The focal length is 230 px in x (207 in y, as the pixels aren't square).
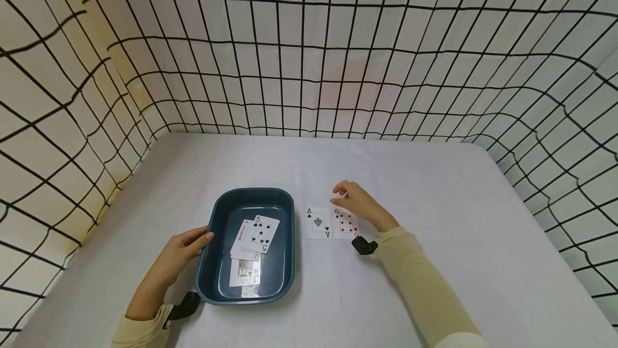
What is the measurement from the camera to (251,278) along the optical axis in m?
0.440

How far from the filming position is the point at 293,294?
0.430m

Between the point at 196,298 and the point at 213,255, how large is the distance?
0.087 metres

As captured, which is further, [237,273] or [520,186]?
[520,186]

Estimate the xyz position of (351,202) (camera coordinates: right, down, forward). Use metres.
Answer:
(0.095, 0.061, 0.470)

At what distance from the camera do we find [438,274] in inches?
14.22

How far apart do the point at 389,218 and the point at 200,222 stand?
1.314 ft

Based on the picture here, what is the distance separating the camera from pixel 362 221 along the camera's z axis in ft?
1.759

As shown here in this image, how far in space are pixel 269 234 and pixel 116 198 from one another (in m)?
0.376

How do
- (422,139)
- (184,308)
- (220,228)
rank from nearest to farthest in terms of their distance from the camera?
(184,308) → (220,228) → (422,139)

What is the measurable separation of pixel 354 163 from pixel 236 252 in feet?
1.308

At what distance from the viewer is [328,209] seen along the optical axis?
21.83 inches

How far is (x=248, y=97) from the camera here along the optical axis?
63.3 cm

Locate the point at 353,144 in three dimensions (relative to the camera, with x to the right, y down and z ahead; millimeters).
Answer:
(153, -104, 713)

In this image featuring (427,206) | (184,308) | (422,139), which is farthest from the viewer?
(422,139)

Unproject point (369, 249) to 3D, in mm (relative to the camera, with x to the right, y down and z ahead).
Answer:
(119, 151, 425)

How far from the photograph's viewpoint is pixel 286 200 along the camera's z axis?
495 mm

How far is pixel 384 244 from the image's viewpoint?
40.3 cm

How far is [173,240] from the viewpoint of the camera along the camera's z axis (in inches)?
15.80

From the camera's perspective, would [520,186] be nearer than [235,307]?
No

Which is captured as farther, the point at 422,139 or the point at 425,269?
the point at 422,139

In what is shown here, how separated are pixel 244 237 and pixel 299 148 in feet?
1.064

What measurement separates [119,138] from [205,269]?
38.0 centimetres
